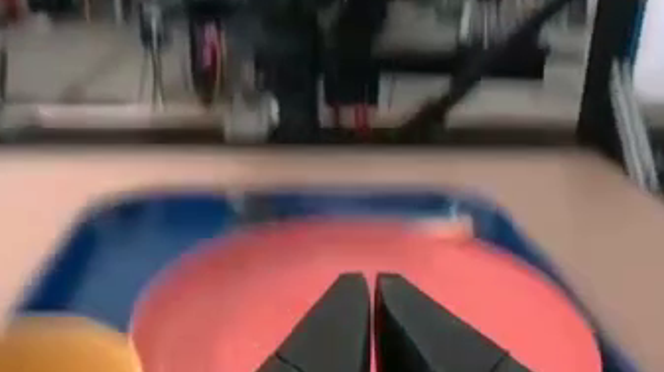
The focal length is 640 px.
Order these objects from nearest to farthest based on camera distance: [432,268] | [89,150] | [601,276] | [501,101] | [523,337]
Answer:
[523,337], [432,268], [601,276], [89,150], [501,101]

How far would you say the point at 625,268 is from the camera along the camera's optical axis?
1.729ft

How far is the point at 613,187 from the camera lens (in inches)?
27.13

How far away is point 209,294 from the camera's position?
1.255ft

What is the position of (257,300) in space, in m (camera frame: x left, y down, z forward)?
(0.045, 0.069, 0.382)

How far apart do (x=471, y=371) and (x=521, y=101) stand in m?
0.90

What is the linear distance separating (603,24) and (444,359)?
810 millimetres

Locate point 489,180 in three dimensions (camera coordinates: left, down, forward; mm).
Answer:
(-176, -6, 721)

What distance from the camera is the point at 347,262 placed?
1.388 feet

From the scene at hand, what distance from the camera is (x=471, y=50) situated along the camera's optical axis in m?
1.13

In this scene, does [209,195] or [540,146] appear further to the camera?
[540,146]

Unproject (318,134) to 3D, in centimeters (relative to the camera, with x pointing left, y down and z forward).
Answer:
(1.8, -6.6, 82.5)

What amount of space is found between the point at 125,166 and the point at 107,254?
24.5cm

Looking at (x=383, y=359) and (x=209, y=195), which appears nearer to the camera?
(x=383, y=359)

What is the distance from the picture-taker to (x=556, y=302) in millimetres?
362

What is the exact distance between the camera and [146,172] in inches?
29.07

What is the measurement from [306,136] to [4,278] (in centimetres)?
41.0

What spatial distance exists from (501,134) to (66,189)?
0.54m

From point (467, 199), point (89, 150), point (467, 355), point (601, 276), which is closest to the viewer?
point (467, 355)

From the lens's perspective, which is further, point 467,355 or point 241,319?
point 241,319

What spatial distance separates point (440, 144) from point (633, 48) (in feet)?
0.85

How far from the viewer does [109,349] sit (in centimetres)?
22.1

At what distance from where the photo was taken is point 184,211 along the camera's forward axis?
1.978ft
